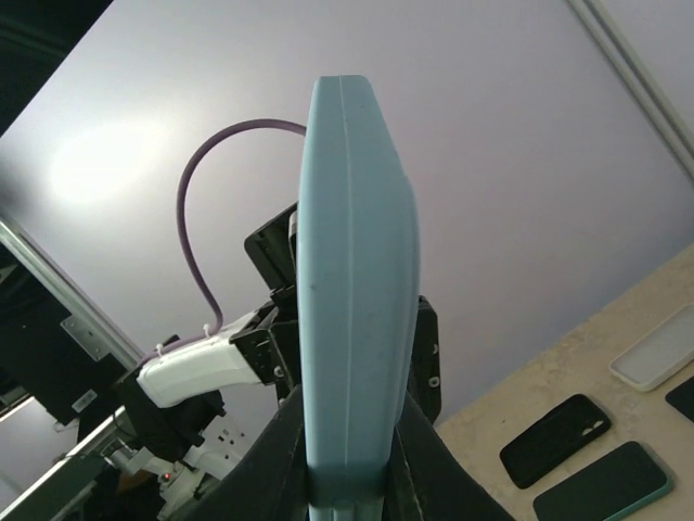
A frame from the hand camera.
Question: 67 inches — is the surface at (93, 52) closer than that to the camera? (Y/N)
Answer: Y.

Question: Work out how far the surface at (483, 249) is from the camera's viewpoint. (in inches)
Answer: 30.5 inches.

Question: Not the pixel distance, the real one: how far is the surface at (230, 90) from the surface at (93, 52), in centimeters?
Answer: 24.3 centimeters.

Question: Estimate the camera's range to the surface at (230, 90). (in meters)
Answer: 0.728 meters.

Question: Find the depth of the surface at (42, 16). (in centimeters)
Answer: 303.6 centimeters.

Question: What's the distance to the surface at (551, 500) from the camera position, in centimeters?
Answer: 50.6 centimeters.

